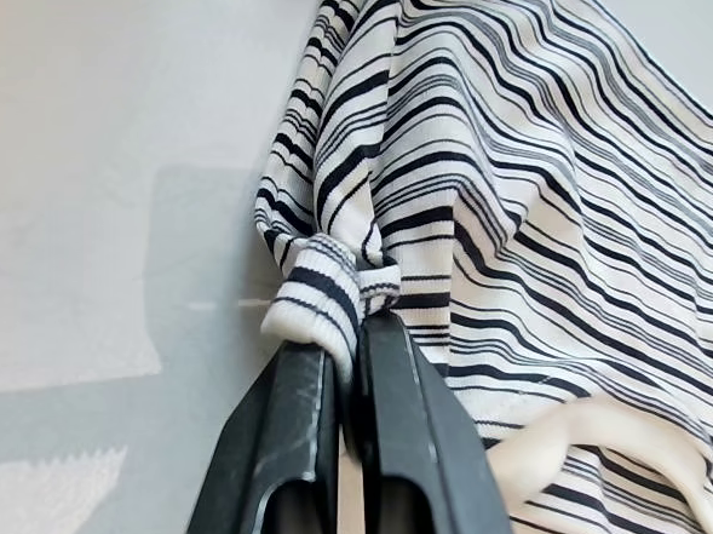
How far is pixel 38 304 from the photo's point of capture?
0.106 meters

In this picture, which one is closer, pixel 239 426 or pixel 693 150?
pixel 239 426

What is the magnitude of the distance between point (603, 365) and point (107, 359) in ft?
0.600

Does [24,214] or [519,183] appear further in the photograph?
[519,183]

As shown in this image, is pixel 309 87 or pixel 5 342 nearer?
pixel 5 342

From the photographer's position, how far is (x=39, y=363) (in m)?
0.101

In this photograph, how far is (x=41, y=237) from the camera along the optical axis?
11.1 centimetres

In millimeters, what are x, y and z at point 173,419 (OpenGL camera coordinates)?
(-55, -46, -108)

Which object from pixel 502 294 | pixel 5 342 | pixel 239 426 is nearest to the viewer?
pixel 239 426

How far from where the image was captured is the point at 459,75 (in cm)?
14.9

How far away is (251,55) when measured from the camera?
0.153 metres

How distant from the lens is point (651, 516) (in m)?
0.138

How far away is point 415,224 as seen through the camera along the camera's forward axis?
0.378ft

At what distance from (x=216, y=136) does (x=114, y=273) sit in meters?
0.061

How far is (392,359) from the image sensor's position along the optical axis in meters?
0.067

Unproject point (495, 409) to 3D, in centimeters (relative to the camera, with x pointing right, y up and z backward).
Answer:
(4.7, -4.8, -12.2)

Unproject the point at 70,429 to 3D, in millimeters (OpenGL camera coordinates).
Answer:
(-80, -45, -99)

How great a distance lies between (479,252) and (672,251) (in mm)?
136

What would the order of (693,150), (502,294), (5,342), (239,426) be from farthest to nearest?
1. (693,150)
2. (502,294)
3. (5,342)
4. (239,426)

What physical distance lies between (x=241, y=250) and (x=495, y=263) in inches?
3.79

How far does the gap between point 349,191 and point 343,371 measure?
0.190 ft

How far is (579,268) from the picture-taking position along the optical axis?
16.1 cm

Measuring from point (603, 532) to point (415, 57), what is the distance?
187 mm
